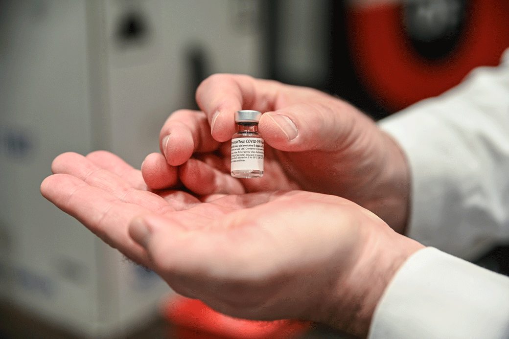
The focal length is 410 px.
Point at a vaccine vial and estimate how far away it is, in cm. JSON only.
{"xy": [246, 146], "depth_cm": 22.0}
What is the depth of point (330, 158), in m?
0.281
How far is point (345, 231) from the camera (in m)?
0.182
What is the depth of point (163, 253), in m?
0.161
